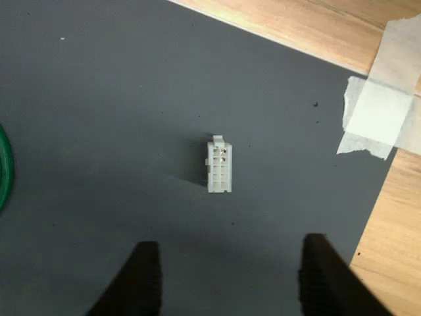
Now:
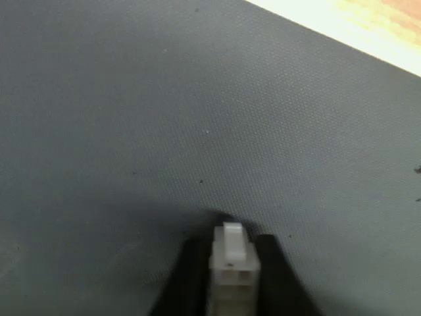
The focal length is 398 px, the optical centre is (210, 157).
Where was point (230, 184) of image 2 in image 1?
[214, 117]
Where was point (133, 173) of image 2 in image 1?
[161, 113]
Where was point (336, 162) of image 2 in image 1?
[271, 102]
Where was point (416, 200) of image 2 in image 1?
[315, 122]
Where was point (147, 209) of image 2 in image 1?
[170, 133]
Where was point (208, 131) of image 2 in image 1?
[201, 87]
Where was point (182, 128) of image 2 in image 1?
[187, 87]
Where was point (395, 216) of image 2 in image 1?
[305, 132]
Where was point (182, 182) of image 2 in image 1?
[188, 117]
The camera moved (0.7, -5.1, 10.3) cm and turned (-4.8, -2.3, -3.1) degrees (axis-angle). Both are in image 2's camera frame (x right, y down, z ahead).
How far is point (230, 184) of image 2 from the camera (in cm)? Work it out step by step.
Match in image 1: (214, 117)
Lens distortion: small
With the camera's turn undone = (214, 117) rotated by (4.8, 2.3, 3.1) degrees = (233, 84)
Disparity in y = 84 - 184 = -100 px
Pixels from centre = 84 - 157 = -73 px
Depth = (focal length · move down - pixels from centre · move ahead) / disparity = (398 · (-5.1) - (-73) · 10.3) / (-100) = (-2029.8 - (-751.9)) / (-100) = -1277.9 / (-100) = 12.8 cm
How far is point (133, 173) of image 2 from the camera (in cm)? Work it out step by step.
Match in image 1: (161, 113)
Lens distortion: small
With the camera's turn undone = (161, 113) rotated by (4.8, 2.3, 3.1) degrees = (180, 77)
Disparity in y = 77 - 173 = -96 px
Pixels from centre = 77 - 157 = -80 px
Depth = (focal length · move down - pixels from centre · move ahead) / disparity = (398 · (-5.1) - (-80) · 10.3) / (-96) = (-2029.8 - (-824)) / (-96) = -1205.8 / (-96) = 12.6 cm
